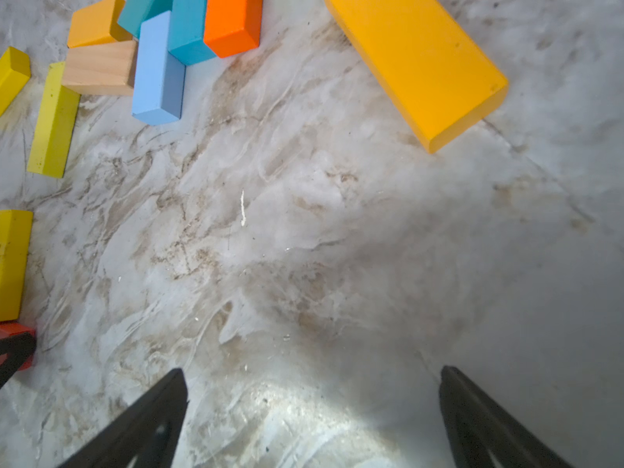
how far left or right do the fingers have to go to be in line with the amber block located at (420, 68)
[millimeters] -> Around 38 mm to the right.
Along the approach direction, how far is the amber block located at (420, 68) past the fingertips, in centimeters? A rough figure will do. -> 5 cm ahead.
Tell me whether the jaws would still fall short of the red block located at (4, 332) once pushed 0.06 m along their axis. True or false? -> True
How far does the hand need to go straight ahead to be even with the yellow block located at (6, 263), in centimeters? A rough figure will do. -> Estimated 12 cm.
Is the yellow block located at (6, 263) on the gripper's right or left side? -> Going by the photo, left.
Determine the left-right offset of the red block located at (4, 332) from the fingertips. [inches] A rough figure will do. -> Probably 10 in to the left.
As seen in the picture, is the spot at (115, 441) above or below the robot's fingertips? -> In the picture, the spot at (115, 441) is below the robot's fingertips.
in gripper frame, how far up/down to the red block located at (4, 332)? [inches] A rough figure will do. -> The gripper's vertical error to the red block located at (4, 332), expressed in its own frame, is 3 in down.
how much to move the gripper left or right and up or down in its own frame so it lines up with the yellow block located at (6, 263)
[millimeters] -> The gripper should go 264 mm to the left and 34 mm down.
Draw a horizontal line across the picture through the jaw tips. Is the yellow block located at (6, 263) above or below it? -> The yellow block located at (6, 263) appears above the jaw tips in the picture.
